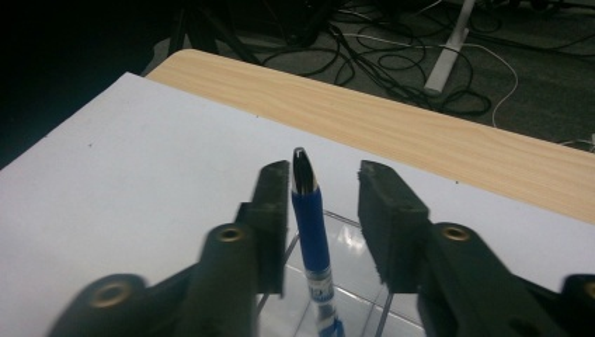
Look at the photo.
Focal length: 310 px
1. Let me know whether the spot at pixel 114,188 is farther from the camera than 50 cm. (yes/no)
no
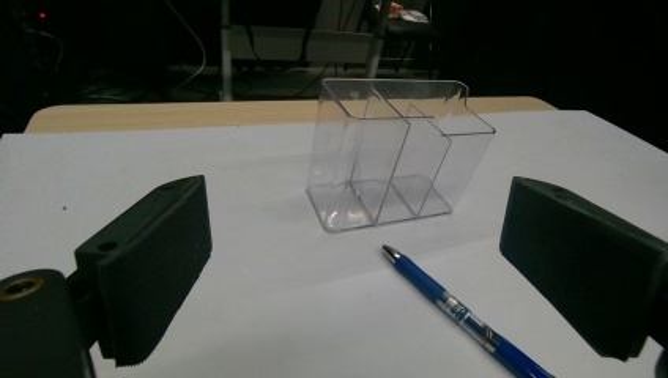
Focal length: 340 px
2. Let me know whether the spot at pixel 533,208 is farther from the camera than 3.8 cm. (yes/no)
yes
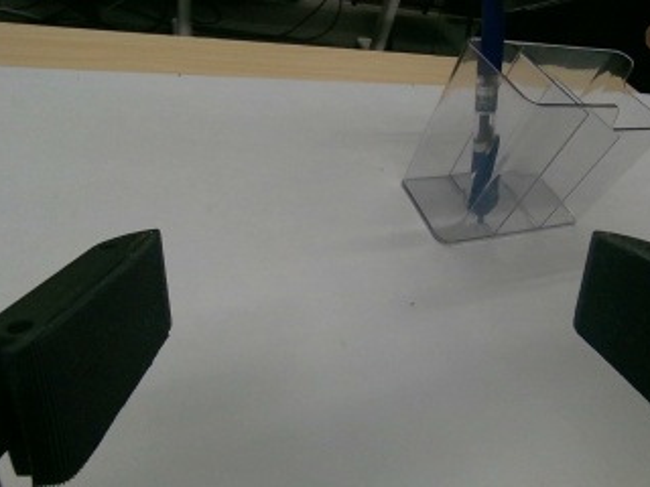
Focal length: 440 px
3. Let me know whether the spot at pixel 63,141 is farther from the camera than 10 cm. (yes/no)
yes
